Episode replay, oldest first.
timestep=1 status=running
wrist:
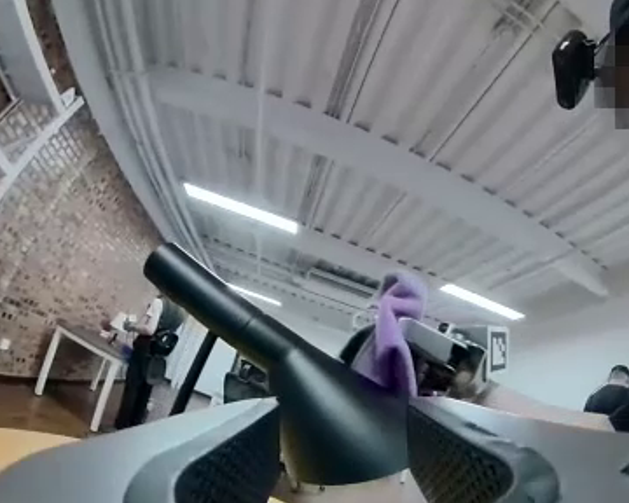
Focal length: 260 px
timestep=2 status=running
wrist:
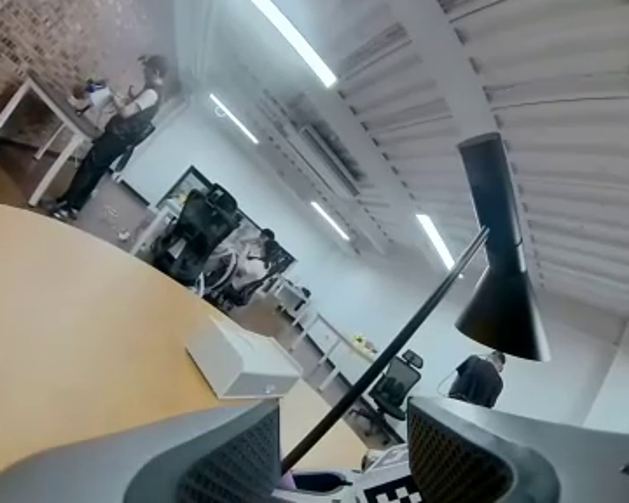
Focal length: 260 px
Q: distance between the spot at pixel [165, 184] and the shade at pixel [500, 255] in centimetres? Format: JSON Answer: {"result_cm": 541.2}
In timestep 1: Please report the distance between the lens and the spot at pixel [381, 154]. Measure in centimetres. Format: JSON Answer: {"result_cm": 193.5}
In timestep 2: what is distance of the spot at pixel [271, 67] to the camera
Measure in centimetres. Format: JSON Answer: {"result_cm": 319.3}
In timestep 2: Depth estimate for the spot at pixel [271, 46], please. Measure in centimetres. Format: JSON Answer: {"result_cm": 279.0}
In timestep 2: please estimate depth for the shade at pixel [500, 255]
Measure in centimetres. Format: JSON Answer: {"result_cm": 24.8}
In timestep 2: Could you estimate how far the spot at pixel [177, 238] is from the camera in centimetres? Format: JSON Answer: {"result_cm": 198.8}
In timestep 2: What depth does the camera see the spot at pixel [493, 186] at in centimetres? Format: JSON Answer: {"result_cm": 21.3}
